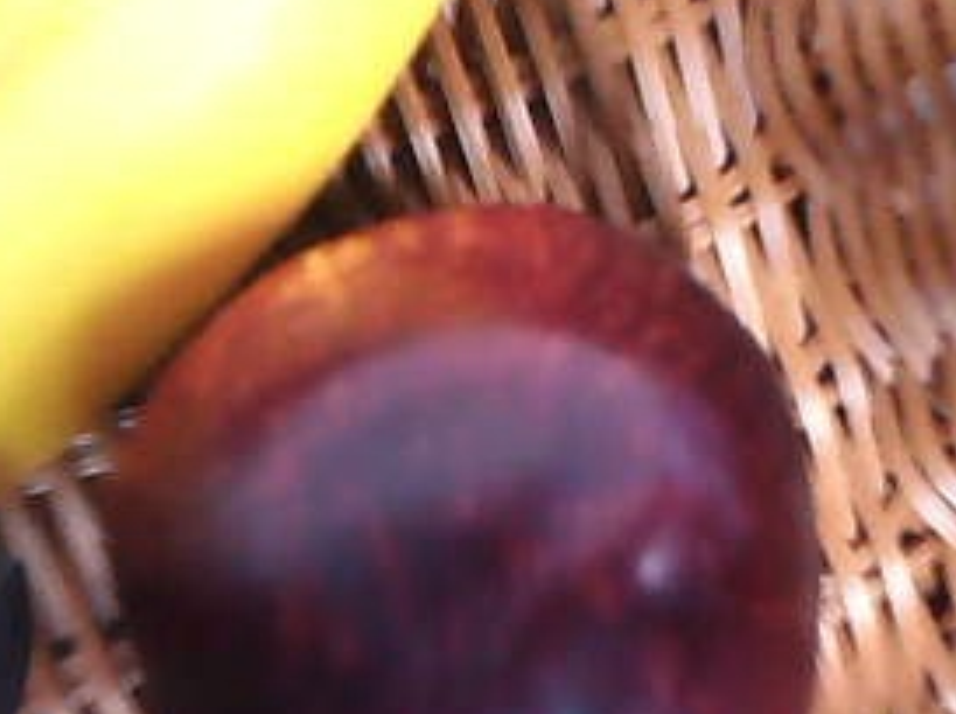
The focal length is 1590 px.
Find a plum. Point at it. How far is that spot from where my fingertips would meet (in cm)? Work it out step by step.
Where the fingertips would meet: at (606, 586), depth ≈ 12.3 cm
Plum: at (467, 589), depth ≈ 11.1 cm
Ahead = object depth - fingertip depth = 11.1 - 12.3 = -1.2 cm
Right of the fingertips ≈ -1.0 cm
Down from the fingertips ≈ -0.3 cm
Total distance = √(ahead² + right² + down²) = √((-1.2)² + (-1.0)² + (-0.3)²) = 1.6 cm
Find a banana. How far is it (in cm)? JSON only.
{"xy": [82, 64], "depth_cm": 12.0}
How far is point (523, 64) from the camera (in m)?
0.174
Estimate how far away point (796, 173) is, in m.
0.175
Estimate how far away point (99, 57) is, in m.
0.120
